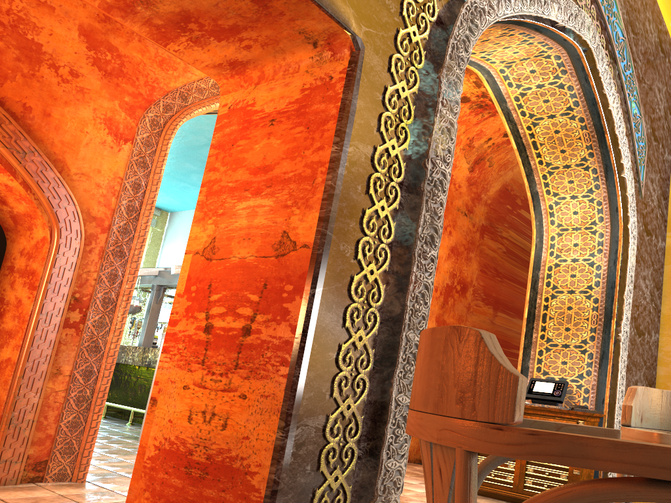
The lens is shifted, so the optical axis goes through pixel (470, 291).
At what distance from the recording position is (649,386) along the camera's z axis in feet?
24.9

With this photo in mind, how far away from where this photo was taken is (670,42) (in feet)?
27.3

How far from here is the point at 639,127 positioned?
697 cm

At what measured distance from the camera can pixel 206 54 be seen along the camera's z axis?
307cm

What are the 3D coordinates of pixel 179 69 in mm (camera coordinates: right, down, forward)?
(-2779, -2092, 5263)

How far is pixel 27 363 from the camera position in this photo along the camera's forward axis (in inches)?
168

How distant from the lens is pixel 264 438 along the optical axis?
2.49 metres

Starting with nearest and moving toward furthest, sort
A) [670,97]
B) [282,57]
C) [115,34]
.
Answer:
[282,57], [115,34], [670,97]

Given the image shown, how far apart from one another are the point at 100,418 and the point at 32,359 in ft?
2.32

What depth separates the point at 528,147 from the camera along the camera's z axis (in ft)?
21.3

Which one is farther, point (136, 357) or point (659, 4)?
point (136, 357)

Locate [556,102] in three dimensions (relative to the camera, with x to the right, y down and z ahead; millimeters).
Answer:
(883, -2003, 5913)

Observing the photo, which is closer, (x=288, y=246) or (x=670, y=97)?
(x=288, y=246)

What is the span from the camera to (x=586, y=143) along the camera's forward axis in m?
6.17

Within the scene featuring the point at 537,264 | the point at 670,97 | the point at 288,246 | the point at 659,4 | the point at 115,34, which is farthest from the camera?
the point at 670,97

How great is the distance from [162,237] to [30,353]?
959cm

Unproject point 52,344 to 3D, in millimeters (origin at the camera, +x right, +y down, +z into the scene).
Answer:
(-3283, 420, 4393)

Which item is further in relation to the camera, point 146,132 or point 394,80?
point 146,132

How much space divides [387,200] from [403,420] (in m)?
1.18

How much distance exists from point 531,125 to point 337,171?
13.2 feet

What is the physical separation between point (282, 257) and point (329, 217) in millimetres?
314

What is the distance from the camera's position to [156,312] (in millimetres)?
9774

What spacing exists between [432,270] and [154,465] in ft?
5.71
